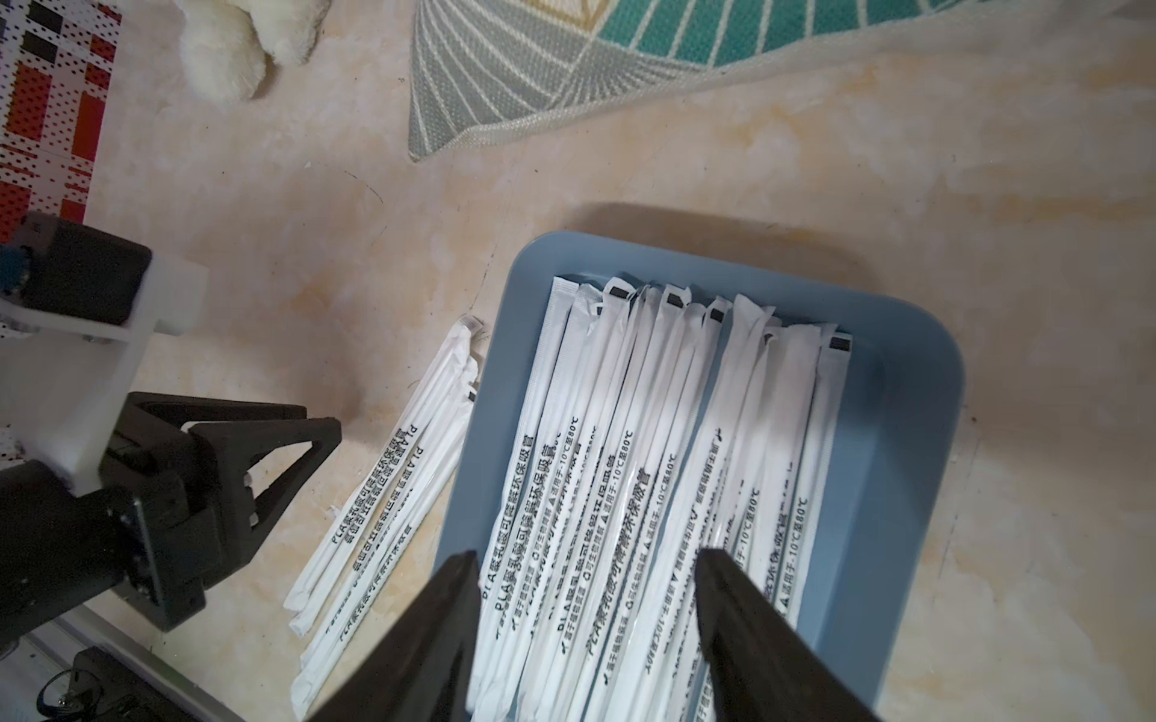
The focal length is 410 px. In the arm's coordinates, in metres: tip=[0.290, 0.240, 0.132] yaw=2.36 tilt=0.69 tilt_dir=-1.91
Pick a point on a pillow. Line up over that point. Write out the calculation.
Pillow: at (515, 66)
Spot straight below the gripper: (659, 500)
Error right in the picture ≈ -0.033 m
Error up in the picture ≈ 0.154 m
Picture right, in the arm's axes = (cos(yaw), sin(yaw)) = (cos(2.36), sin(2.36)) = (-0.710, 0.704)
Picture up, in the arm's axes = (-sin(yaw), cos(yaw)) = (-0.704, -0.710)
Move = error right × picture right + error up × picture up = -0.033 × (-0.710, 0.704) + 0.154 × (-0.704, -0.710) = (-0.085, -0.133) m
Target = tip + move = (0.290, 0.240) + (-0.085, -0.133) = (0.205, 0.107) m
Length of the move = √((-0.085)² + (-0.133)²) = 0.158 m
Lined up before moving (within 0.02 m)? 0.158 ≥ 0.02, so no
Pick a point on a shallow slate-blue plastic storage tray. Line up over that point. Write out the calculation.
Shallow slate-blue plastic storage tray: at (905, 377)
Spot straight below the gripper: (659, 500)
Error right in the picture ≈ 0.104 m
Error up in the picture ≈ 0.054 m
Picture right, in the arm's axes = (cos(yaw), sin(yaw)) = (cos(2.36), sin(2.36)) = (-0.710, 0.704)
Picture up, in the arm's axes = (-sin(yaw), cos(yaw)) = (-0.704, -0.710)
Move = error right × picture right + error up × picture up = 0.104 × (-0.710, 0.704) + 0.054 × (-0.704, -0.710) = (-0.112, 0.035) m
Target = tip + move = (0.290, 0.240) + (-0.112, 0.035) = (0.178, 0.275) m
Length of the move = √((-0.112)² + 0.035²) = 0.117 m
Lined up before moving (within 0.02 m)? 0.117 ≥ 0.02, so no
